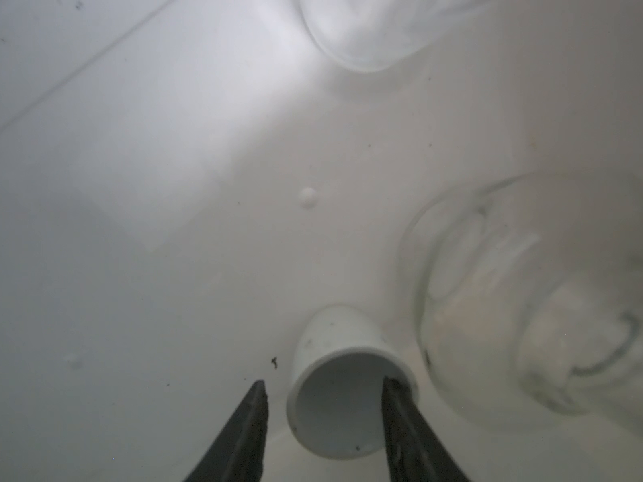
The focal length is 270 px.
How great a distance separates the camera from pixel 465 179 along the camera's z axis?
4.44 inches

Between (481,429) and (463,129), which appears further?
(481,429)

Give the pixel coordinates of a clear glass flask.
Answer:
(523, 312)

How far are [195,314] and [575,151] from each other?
0.176m

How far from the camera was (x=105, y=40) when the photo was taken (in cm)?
8.3

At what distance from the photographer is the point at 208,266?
0.358 ft

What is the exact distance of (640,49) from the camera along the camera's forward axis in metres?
0.106

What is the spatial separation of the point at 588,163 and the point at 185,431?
0.222 m

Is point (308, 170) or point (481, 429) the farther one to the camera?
point (481, 429)

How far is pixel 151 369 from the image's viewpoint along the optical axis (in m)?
0.120

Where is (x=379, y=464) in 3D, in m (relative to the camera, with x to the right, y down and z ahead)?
(0.035, 0.126, 0.162)

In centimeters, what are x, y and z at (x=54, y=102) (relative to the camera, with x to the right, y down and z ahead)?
(-8.3, -4.0, 8.5)

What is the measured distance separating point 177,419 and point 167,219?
0.305ft

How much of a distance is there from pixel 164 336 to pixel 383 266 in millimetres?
98

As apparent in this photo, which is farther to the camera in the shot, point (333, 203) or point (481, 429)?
point (481, 429)

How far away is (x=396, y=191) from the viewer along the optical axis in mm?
110

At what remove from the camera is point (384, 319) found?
0.129m

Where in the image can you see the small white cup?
(335,354)

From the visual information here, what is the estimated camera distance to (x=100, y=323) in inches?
4.33
